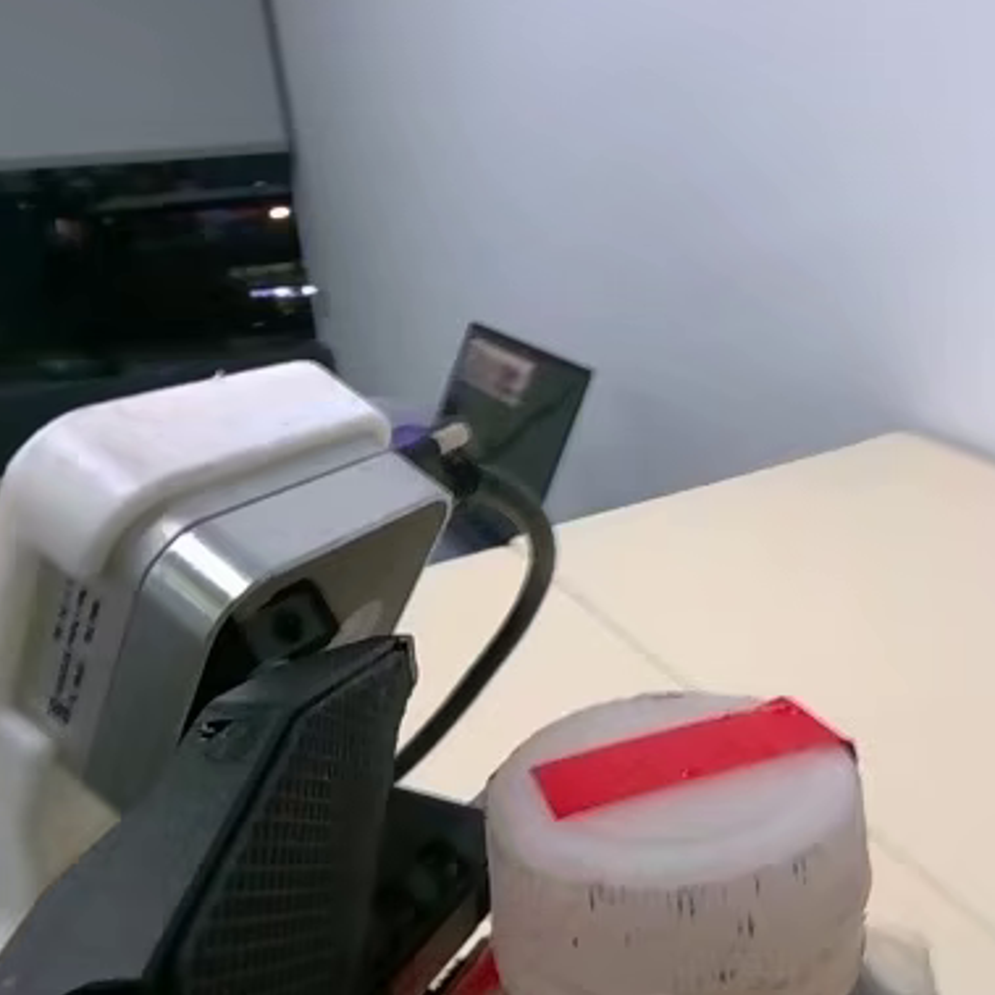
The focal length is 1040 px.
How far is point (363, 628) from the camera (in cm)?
13.4
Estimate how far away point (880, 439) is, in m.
0.870
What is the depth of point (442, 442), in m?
0.147
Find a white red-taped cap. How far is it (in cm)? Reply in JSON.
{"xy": [681, 917], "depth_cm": 9.2}
